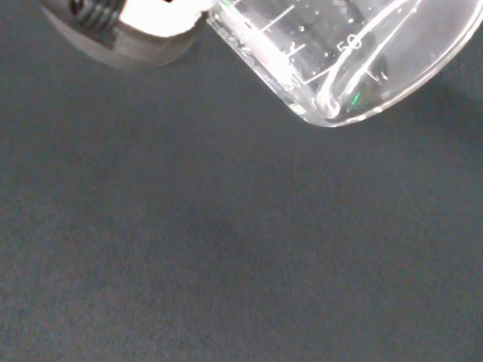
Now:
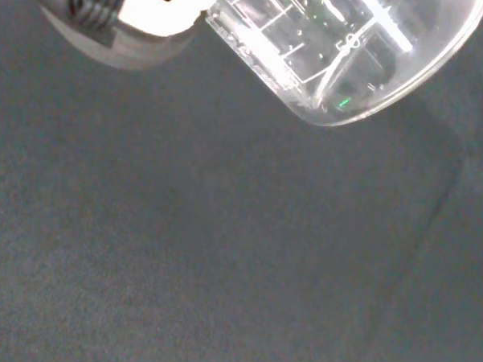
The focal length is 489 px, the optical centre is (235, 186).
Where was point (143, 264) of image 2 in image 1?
[194, 304]
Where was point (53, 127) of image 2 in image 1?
[100, 165]
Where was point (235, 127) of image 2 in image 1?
[284, 155]
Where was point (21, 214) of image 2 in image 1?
[69, 252]
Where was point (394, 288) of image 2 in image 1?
out of view
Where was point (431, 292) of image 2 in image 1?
out of view
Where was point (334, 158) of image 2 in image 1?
[400, 182]
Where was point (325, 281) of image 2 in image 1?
[405, 324]
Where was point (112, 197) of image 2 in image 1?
[159, 233]
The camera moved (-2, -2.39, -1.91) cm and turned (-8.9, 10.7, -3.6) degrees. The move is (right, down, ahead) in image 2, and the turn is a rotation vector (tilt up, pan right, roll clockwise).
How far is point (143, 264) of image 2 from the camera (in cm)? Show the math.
In image 1: (194, 304)
Lens distortion: small
With the camera's turn undone = (194, 304) rotated by (8.9, -10.7, 3.6) degrees = (96, 223)
Shift in x = 96 − 143 = -47 px
Pixels from centre = 96 − 235 = -139 px
Depth = (focal length × move right − pixels from centre × move ahead) ÷ shift = (489 × (-2) − (-139) × (-1.91)) ÷ (-47) = (-978 − 265.49) ÷ (-47) = -1243.49 ÷ (-47) = 26.5 cm
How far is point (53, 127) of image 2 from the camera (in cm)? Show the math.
In image 1: (100, 165)
Lens distortion: small
With the camera's turn undone = (100, 165) rotated by (8.9, -10.7, 3.6) degrees = (-5, 71)
Shift in x = -5 − 53 = -58 px
Pixels from centre = -5 − 235 = -240 px
Depth = (focal length × move right − pixels from centre × move ahead) ÷ shift = (489 × (-2) − (-240) × (-1.91)) ÷ (-58) = (-978 − 458.4) ÷ (-58) = -1436.4 ÷ (-58) = 24.8 cm
